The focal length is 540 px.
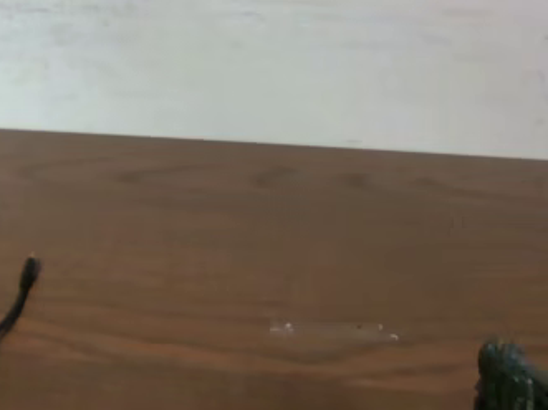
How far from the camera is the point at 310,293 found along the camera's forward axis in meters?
0.39

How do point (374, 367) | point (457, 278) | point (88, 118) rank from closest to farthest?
1. point (374, 367)
2. point (457, 278)
3. point (88, 118)

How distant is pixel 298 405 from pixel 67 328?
15.7 cm

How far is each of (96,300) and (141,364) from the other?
2.75 inches

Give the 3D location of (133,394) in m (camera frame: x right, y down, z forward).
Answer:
(-0.081, 0.109, 0.298)

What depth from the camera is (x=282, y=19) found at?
55.7cm

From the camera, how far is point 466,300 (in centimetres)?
40.2

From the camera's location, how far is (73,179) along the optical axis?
511 millimetres

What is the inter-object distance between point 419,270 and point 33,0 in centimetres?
46.2

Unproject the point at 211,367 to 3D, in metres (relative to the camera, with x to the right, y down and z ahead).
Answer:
(-0.039, 0.099, 0.322)

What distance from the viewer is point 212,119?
607mm

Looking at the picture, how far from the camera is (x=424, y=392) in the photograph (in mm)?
324

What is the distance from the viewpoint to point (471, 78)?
0.59 meters

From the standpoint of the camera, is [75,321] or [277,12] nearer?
[75,321]

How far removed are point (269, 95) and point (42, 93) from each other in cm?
25.8

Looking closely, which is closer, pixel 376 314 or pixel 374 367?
pixel 374 367

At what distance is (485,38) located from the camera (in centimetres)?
57.5

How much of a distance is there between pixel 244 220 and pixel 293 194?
0.223 ft

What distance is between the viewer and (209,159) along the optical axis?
1.867 feet

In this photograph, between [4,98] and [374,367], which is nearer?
[374,367]

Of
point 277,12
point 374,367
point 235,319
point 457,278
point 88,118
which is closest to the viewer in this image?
point 374,367

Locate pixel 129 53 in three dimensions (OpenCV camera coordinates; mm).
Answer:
(-156, -164, 567)

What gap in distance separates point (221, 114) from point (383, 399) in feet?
1.24
